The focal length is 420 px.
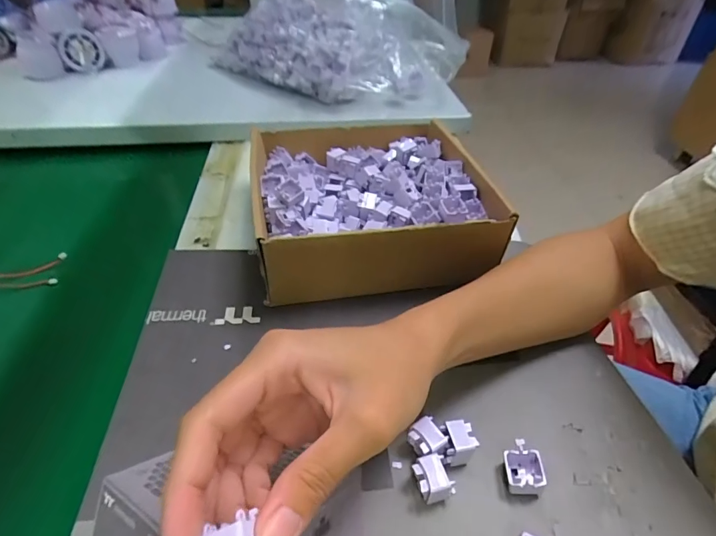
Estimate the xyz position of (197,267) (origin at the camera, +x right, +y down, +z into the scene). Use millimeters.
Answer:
(-145, -1, 382)

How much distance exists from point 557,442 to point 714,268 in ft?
0.548

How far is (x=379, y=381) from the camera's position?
0.187m

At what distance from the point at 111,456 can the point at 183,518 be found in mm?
138

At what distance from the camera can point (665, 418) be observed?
18.30 inches

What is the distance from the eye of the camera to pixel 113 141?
548mm

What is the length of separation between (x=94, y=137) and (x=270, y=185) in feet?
1.007

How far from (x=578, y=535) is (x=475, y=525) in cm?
5.6

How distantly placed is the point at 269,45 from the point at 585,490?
62.8 centimetres

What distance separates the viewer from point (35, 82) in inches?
25.95

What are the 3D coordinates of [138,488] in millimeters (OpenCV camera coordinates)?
(-122, 123, 235)

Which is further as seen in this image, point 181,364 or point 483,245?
point 483,245

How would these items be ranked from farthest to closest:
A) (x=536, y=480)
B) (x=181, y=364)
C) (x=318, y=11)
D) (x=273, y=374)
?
(x=318, y=11), (x=181, y=364), (x=536, y=480), (x=273, y=374)

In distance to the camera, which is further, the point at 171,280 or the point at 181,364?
the point at 171,280

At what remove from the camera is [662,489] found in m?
0.252

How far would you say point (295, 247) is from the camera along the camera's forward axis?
300 mm

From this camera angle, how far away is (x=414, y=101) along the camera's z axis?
632 millimetres

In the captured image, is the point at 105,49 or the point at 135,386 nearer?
the point at 135,386

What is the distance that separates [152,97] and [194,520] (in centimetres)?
72.4

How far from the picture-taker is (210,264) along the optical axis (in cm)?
38.3

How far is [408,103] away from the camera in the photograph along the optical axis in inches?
24.68

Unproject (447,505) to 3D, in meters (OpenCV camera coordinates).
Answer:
(0.050, 0.134, 0.237)

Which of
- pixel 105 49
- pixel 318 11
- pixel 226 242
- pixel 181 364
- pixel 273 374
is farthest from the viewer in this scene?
pixel 105 49
